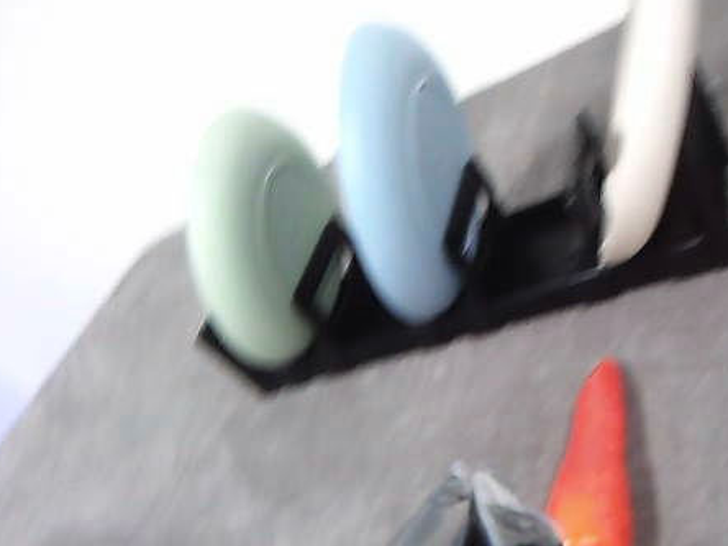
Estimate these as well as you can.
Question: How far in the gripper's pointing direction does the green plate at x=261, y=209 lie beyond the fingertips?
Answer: 0.400 m from the fingertips.

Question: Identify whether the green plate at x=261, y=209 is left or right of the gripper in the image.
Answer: The green plate at x=261, y=209? left.

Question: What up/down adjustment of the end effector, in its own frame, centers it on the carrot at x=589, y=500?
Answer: It's 0.120 m down in the gripper's frame.

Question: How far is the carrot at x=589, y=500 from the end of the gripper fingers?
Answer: About 0.224 m straight-line.

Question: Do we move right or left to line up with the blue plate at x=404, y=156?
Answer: Left for the blue plate at x=404, y=156.

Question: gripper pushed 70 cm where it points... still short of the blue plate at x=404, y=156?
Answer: Nope

